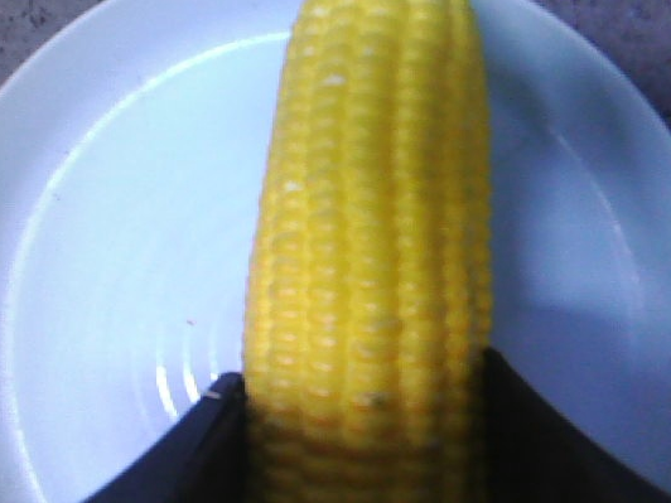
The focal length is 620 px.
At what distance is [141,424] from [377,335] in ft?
0.288

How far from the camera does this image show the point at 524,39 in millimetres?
131

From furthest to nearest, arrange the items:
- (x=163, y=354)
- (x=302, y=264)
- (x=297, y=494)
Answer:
(x=163, y=354) > (x=302, y=264) > (x=297, y=494)

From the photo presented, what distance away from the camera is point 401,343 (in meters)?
0.095

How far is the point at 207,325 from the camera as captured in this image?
0.156 m

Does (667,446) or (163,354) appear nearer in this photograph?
(667,446)

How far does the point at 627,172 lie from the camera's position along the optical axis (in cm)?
13.1

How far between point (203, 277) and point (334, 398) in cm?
6.7

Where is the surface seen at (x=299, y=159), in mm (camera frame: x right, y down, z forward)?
(-6, -16, 107)

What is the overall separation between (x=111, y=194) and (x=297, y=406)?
0.092 m

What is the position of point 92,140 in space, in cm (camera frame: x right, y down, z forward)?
(-6.1, -2.8, 16.0)

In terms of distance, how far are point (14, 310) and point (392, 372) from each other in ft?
0.364

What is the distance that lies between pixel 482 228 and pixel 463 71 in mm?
28

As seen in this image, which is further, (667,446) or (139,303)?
(139,303)

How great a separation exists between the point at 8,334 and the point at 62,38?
0.242 feet

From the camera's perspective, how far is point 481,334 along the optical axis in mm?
108

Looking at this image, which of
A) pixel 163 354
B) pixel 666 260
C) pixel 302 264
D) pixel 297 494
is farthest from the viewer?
pixel 163 354

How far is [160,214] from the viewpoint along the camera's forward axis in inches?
6.27

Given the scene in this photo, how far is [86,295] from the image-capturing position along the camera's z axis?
16.1cm

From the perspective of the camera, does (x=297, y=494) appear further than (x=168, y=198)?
No

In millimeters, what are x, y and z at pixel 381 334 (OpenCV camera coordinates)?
(7, 13, 94)

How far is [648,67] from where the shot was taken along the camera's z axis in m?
0.141

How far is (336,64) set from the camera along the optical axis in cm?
10.7
